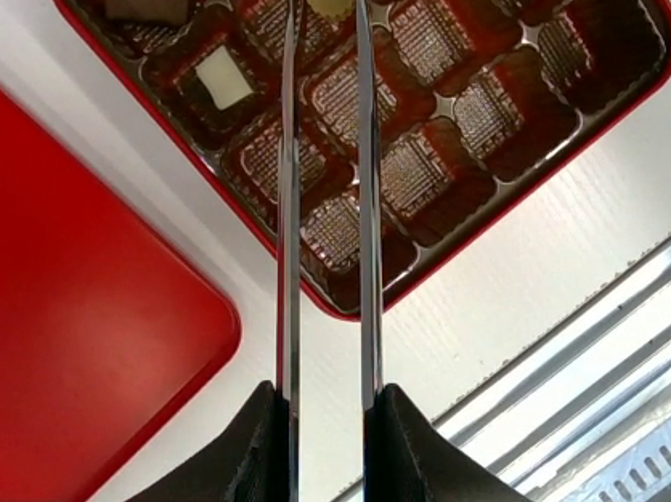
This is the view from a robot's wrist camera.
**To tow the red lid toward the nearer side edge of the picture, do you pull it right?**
no

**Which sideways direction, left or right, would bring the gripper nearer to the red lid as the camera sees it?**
left

